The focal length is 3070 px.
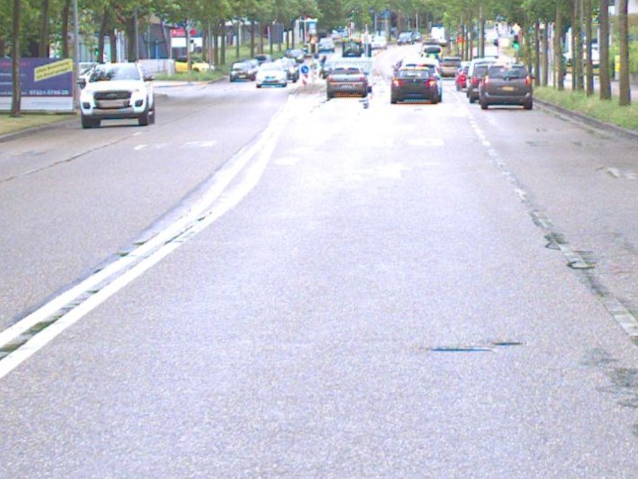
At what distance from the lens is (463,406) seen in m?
13.5

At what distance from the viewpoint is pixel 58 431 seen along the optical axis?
12.7m

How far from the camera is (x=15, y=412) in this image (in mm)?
13340

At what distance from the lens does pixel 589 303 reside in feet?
63.5

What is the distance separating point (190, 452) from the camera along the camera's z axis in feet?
39.2

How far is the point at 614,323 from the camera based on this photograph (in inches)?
704

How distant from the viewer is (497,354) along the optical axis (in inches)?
628

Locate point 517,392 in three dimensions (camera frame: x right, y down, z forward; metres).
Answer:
(0.93, 0.71, 14.33)

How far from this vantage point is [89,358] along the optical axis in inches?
622

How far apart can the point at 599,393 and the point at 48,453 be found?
312cm

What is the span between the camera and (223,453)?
12109 mm

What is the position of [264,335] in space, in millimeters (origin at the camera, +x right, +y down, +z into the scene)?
(-304, 527, 17042)

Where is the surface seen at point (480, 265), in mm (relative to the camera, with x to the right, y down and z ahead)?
(1213, 196, 23048)
